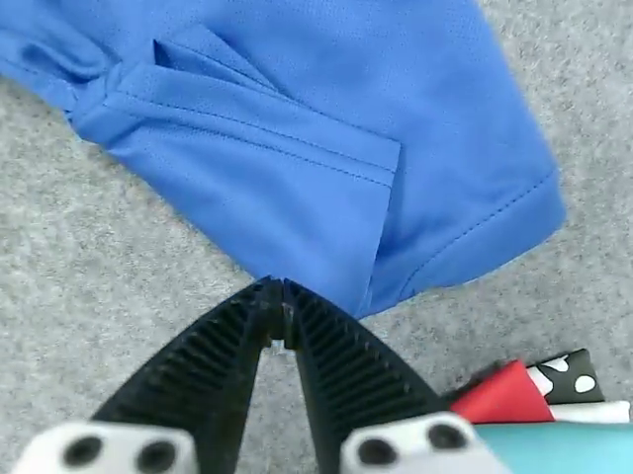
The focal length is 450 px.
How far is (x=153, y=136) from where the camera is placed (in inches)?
6.58

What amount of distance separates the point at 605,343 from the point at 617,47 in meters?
0.15

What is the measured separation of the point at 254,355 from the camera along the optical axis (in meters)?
0.11

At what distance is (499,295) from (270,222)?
0.397ft

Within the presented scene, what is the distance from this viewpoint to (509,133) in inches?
7.17

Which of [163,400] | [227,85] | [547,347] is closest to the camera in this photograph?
[163,400]

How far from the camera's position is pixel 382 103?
179 mm

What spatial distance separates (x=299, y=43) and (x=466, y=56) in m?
0.07

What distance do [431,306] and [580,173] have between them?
0.291 ft

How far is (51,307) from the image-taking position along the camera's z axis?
20.8 centimetres

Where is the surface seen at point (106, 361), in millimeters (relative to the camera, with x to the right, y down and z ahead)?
(-100, 64, 220)

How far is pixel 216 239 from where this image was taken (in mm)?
182

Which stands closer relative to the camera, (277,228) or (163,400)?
(163,400)

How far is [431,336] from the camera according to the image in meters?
0.23

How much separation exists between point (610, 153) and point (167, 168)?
0.614 ft

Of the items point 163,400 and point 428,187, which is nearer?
point 163,400

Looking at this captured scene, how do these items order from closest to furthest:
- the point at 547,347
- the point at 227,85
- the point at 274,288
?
the point at 274,288 < the point at 227,85 < the point at 547,347

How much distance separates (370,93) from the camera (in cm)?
17.9

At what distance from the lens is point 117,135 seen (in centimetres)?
16.6

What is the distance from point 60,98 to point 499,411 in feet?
0.76

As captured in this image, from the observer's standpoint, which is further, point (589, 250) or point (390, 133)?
point (589, 250)

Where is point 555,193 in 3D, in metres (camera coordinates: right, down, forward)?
(0.102, -0.016, 0.189)

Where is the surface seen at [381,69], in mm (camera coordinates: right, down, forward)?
(28, -63, 176)
